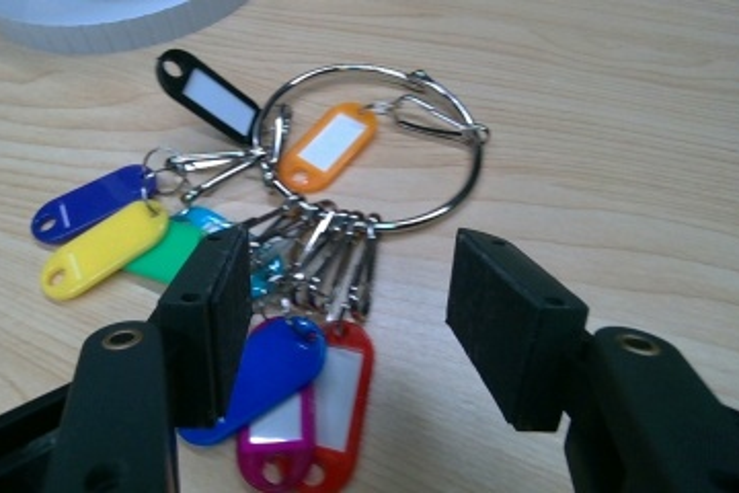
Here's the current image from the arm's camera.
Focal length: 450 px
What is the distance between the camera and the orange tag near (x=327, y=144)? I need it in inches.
6.9 inches.

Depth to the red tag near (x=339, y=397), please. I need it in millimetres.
123 millimetres.

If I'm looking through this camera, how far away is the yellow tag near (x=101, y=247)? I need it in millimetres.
151 millimetres.

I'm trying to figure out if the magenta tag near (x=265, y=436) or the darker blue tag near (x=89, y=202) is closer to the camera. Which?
The magenta tag.

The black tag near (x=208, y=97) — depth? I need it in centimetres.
16.9 centimetres.

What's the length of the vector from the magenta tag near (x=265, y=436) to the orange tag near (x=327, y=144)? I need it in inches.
4.2 inches.

